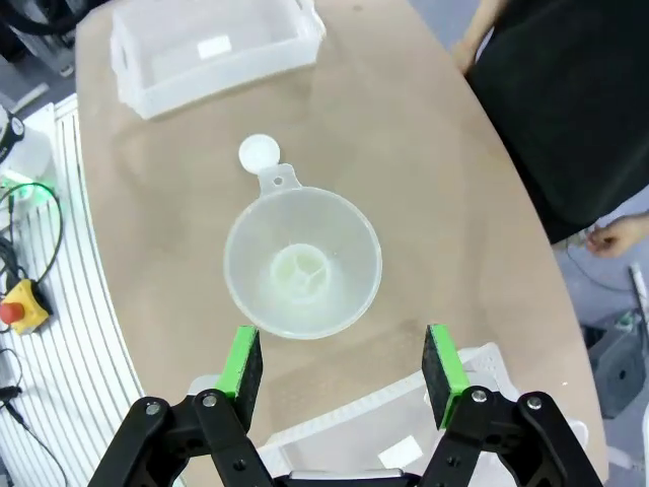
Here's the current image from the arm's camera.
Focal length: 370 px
The spot at pixel column 543, row 325 appears at a camera distance of 45.2 cm.
Checking the spot at pixel column 174, row 238 against the spot at pixel column 613, row 63, the one with less depth is the spot at pixel column 613, row 63.
Of the spot at pixel column 37, row 267 and the spot at pixel column 43, row 106, the one farther from the camera is the spot at pixel column 43, row 106.
The estimated depth of the spot at pixel column 328, row 187 from the camera is 46.5 cm.
